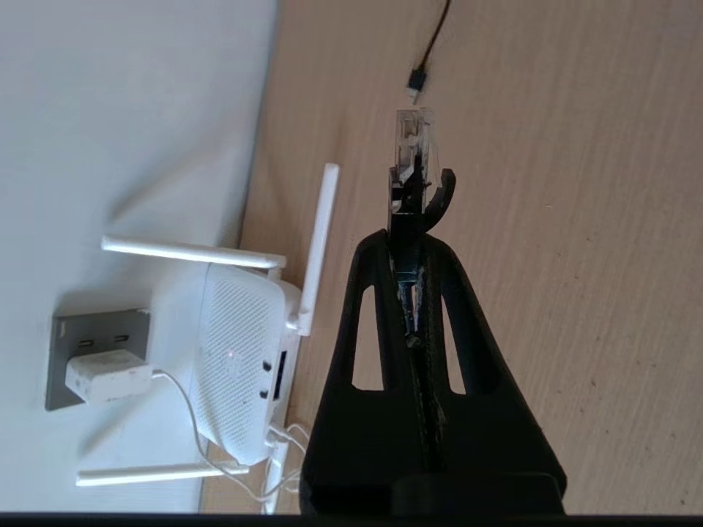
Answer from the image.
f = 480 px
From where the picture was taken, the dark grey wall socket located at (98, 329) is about 436 mm away.
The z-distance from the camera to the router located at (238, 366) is 546 mm.
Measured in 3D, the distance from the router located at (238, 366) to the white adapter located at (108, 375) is 151 mm.
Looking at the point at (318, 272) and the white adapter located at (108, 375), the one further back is the point at (318, 272).
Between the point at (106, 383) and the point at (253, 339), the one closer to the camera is the point at (106, 383).
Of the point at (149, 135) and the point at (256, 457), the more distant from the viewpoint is the point at (256, 457).
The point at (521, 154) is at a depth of 391 mm.
